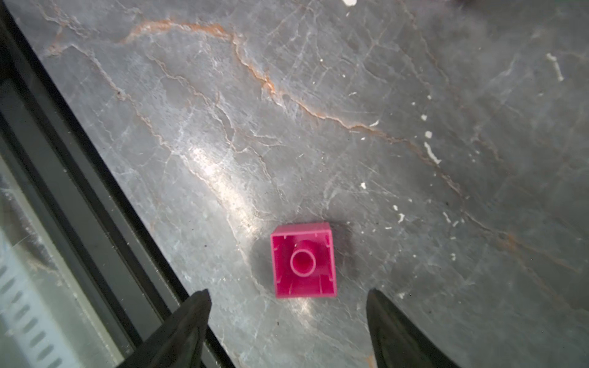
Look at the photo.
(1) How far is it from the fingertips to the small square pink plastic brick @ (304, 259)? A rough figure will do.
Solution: 2 cm.
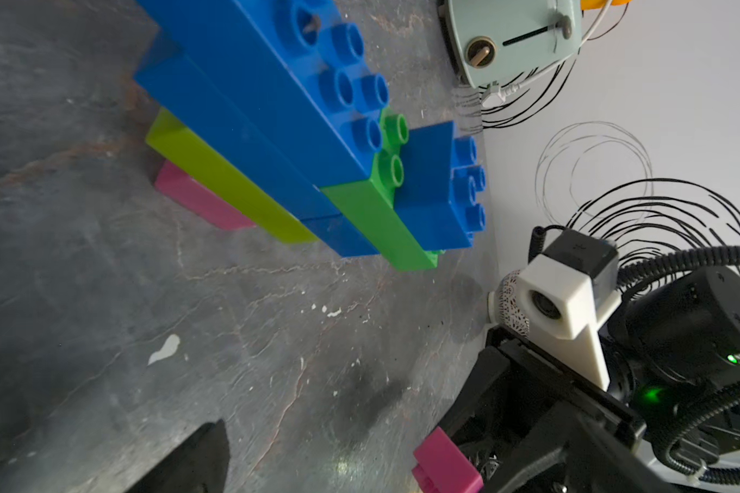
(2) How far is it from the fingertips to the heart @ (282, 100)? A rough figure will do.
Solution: 8 cm.
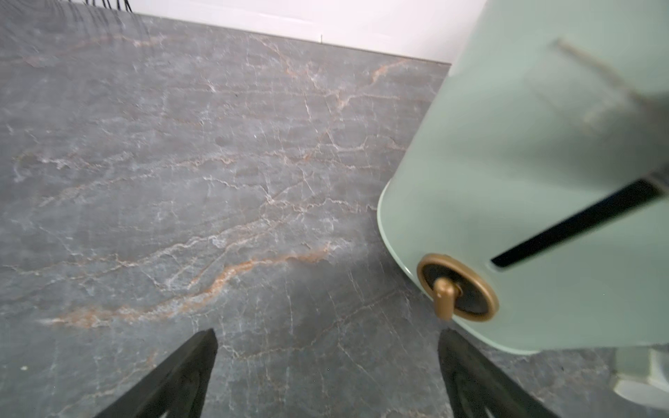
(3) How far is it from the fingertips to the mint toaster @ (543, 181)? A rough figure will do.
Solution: 9 cm.
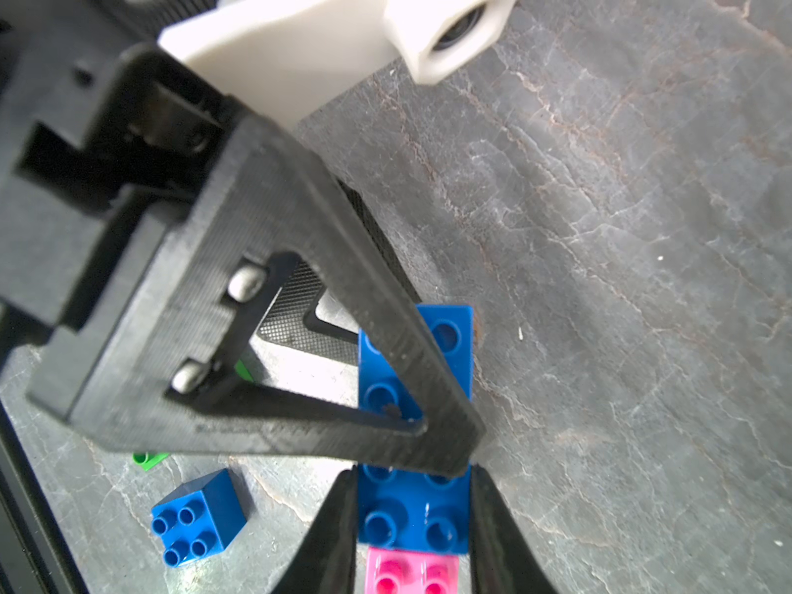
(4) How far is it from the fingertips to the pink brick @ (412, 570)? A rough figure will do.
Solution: 2 cm.
